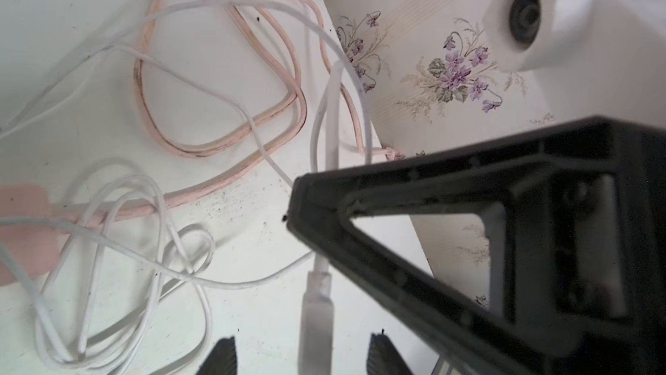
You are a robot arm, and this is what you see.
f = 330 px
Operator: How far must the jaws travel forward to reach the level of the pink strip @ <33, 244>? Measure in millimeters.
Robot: 67
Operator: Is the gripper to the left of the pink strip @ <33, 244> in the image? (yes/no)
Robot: no
